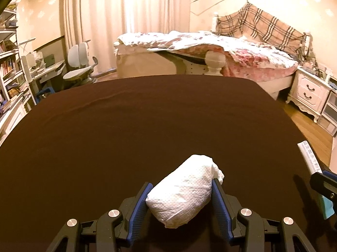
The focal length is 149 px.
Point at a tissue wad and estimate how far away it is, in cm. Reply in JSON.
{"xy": [181, 193], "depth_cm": 9.7}
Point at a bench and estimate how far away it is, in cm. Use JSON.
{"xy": [154, 120], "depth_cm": 22.7}
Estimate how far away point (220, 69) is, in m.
0.572
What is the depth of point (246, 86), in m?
0.336
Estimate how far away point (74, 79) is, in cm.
149.4
